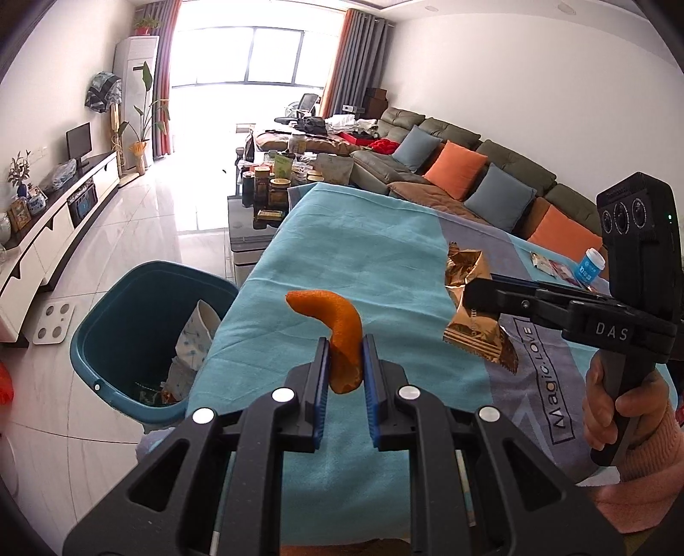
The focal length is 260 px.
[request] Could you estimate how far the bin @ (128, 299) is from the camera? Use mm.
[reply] 259 mm.
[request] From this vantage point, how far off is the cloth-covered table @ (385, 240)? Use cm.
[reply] 32.8 cm.
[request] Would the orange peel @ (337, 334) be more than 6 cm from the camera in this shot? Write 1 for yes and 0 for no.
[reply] 1
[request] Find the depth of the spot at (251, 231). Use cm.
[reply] 88.9 cm.
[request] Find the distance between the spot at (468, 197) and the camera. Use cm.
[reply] 165.7 cm.
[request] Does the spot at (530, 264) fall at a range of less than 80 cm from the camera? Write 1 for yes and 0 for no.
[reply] 1
